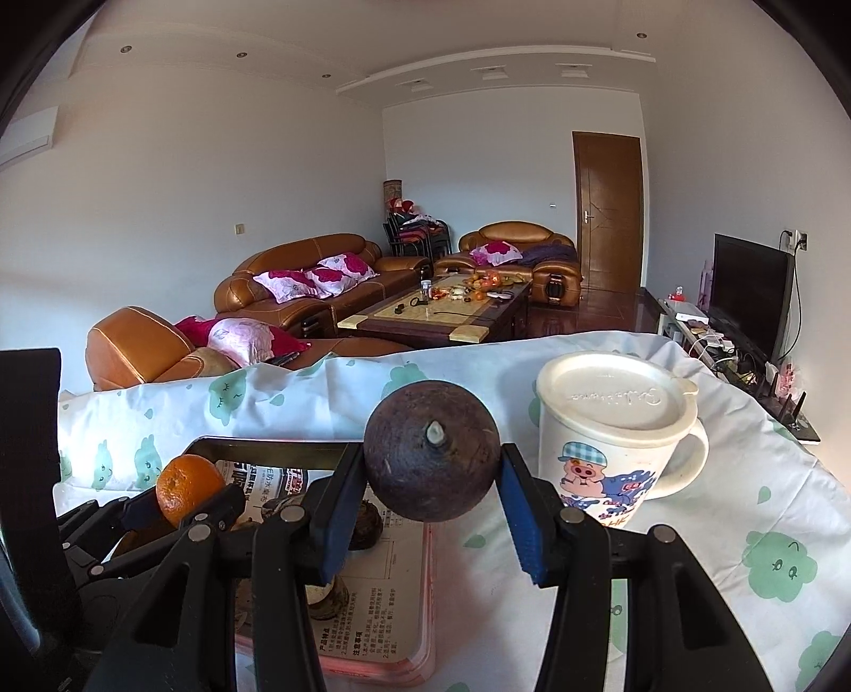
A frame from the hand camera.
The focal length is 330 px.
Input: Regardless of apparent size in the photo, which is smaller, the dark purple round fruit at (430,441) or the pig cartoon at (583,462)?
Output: The pig cartoon.
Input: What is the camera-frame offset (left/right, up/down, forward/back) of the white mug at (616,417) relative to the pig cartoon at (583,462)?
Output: 1.9 centimetres right, 2.2 centimetres up, 0.2 centimetres forward.
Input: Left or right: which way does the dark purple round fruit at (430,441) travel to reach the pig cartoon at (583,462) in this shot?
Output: Right.
